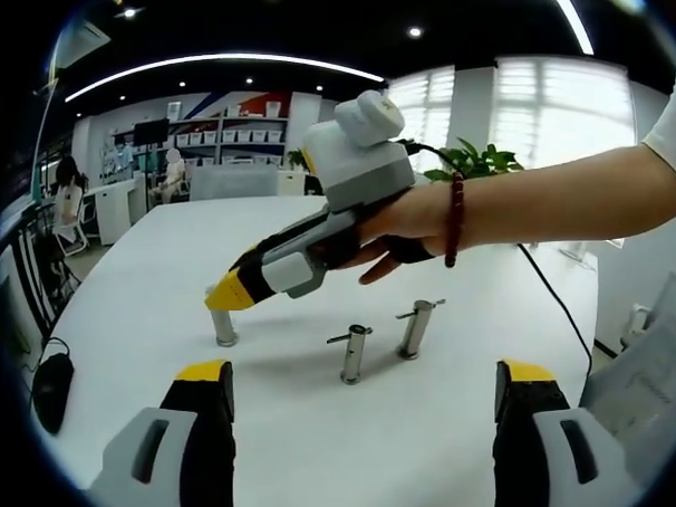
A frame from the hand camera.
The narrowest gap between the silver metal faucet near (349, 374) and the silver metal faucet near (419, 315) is 49 millimetres.
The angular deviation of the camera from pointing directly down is 68 degrees.
